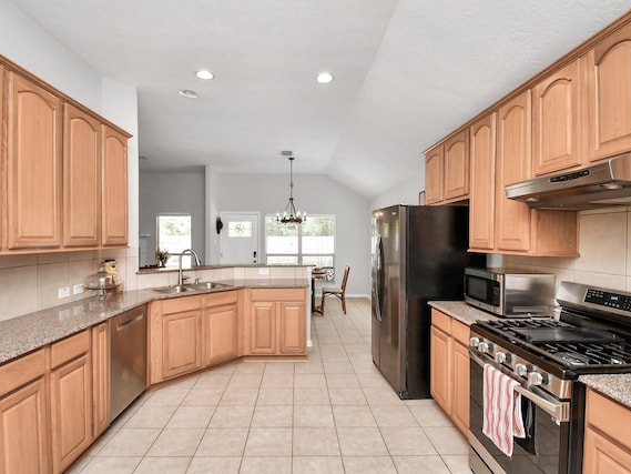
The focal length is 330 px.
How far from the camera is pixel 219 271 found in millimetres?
4027

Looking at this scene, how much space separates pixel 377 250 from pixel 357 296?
181 inches

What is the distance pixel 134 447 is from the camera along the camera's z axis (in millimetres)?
2197

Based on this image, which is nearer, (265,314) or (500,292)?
(500,292)

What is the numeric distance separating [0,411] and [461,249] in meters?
3.18

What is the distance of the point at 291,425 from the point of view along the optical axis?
99.0 inches

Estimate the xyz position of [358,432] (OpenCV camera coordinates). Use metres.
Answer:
(0.31, 1.44, 2.46)

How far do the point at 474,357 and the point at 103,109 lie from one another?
3.79 m

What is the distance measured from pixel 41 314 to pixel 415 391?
299 centimetres

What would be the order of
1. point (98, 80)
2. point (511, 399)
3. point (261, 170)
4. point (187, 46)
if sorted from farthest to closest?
1. point (261, 170)
2. point (98, 80)
3. point (187, 46)
4. point (511, 399)

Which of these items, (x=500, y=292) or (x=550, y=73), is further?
(x=500, y=292)

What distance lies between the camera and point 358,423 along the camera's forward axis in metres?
2.58

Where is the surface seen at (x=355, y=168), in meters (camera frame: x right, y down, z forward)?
(0.73, -1.27, 6.17)

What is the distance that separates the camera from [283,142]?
17.5 ft

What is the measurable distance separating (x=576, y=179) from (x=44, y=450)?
2927 millimetres

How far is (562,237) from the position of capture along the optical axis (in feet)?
7.05

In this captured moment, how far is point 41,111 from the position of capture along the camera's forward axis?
2.00 m

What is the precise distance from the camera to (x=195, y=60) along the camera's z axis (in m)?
2.82

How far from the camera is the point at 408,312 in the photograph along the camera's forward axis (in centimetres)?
296

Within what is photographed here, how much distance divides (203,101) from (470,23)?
9.07 ft

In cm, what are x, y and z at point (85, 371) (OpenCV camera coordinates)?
(-146, 85, 205)

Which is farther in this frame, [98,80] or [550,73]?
[98,80]

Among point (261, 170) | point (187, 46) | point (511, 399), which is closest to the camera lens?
point (511, 399)
